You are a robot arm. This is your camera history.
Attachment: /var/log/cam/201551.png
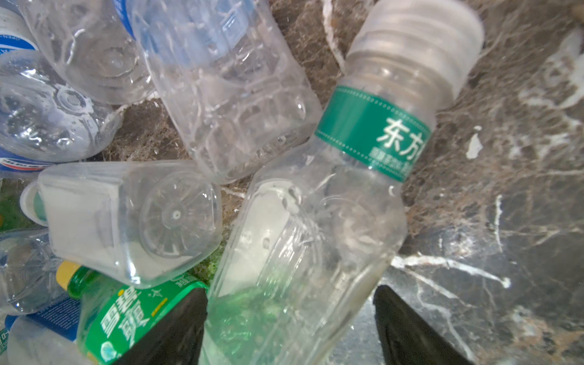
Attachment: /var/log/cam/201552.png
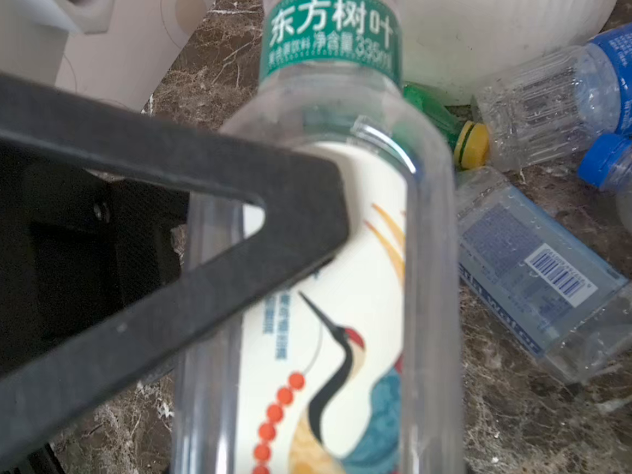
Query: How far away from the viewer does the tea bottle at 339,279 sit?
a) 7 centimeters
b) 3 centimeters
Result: a
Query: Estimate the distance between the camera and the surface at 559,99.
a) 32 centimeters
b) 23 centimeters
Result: b
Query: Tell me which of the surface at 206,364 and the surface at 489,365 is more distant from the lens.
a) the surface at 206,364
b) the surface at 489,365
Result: b
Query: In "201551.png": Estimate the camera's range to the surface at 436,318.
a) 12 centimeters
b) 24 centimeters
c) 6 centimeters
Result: a
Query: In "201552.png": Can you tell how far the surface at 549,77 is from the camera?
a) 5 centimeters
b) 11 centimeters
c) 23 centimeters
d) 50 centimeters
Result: c
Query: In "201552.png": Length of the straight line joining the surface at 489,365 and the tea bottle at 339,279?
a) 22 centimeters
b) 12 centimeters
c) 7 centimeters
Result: a
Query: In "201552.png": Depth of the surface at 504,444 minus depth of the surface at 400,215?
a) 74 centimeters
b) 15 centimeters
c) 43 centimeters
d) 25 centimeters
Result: b
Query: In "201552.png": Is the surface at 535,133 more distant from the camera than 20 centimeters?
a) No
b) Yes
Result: b
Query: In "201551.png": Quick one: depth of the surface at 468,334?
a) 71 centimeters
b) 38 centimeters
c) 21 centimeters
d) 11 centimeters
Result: d
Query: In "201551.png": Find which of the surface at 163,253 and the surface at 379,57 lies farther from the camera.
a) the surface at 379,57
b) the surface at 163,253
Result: b
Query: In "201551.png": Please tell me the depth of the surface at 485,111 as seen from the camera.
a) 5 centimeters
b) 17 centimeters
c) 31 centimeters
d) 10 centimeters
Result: d
